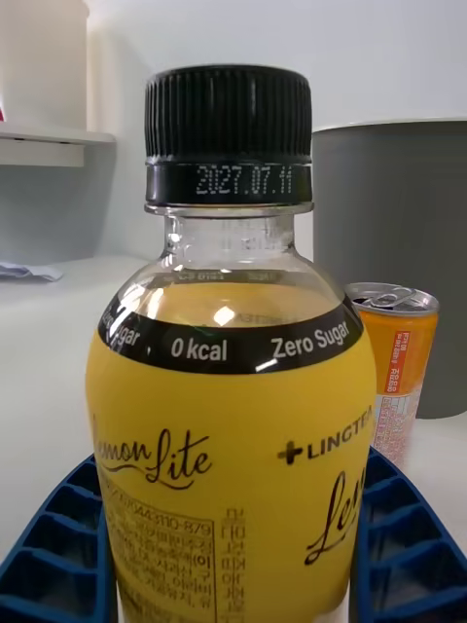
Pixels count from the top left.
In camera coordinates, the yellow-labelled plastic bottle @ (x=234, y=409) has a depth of 7.0 cm.
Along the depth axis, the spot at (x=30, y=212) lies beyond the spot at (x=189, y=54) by 45.8 cm.
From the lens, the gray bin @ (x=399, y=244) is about 27.3 cm away.
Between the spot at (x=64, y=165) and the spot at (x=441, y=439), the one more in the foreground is the spot at (x=441, y=439).
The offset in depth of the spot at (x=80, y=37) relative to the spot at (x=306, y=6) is 27.8 cm.
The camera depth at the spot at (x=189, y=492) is 7.5 cm.
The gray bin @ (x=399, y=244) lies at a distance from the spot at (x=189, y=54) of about 57.7 cm.
